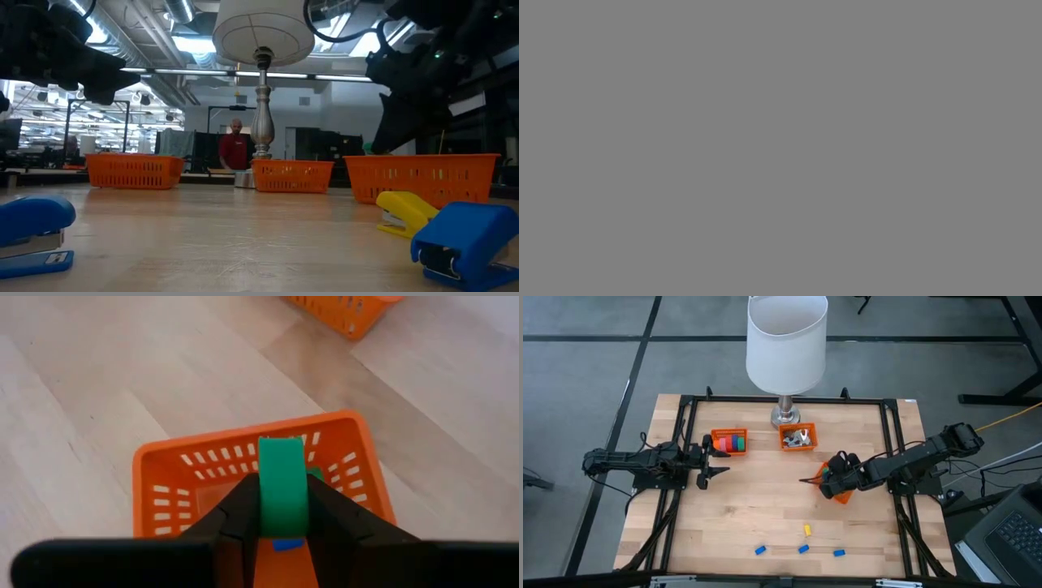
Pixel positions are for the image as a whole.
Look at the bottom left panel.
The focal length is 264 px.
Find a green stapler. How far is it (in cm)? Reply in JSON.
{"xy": [283, 484], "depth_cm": 9.2}
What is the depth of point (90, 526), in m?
0.172
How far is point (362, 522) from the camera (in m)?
0.066
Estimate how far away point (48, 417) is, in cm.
19.6
